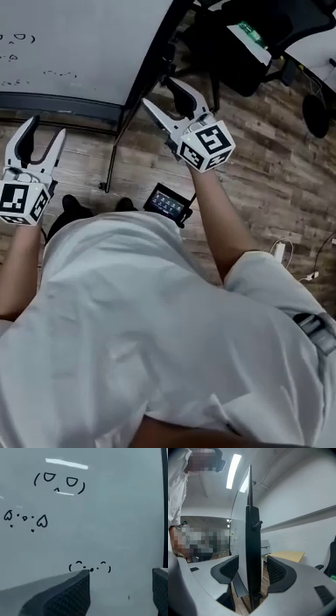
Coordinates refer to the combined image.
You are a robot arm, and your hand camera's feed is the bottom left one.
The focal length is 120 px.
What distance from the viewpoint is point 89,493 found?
0.23 metres

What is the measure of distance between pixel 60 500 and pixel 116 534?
129 millimetres

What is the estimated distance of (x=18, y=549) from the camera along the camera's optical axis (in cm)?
23.3

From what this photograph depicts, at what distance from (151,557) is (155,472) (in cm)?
21.1

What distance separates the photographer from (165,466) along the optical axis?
0.23 meters

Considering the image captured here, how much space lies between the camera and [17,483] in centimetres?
23.2

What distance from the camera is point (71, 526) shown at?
23.4 cm

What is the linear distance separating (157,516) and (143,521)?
0.131 feet

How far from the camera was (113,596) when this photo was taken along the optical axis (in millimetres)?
235

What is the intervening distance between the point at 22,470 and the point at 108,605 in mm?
332

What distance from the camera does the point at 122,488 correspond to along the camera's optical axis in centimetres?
23.4

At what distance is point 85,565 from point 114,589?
0.258 feet

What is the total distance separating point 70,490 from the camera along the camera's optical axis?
23.3 centimetres

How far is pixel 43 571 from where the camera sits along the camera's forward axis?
0.768 feet

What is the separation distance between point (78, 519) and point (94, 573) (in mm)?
109

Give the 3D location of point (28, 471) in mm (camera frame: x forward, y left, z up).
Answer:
(232, 122, 120)

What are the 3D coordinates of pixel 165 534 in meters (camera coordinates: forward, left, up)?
(0.233, -0.188, -0.012)

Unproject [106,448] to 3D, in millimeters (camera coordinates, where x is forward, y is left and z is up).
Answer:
(233, -42, 194)
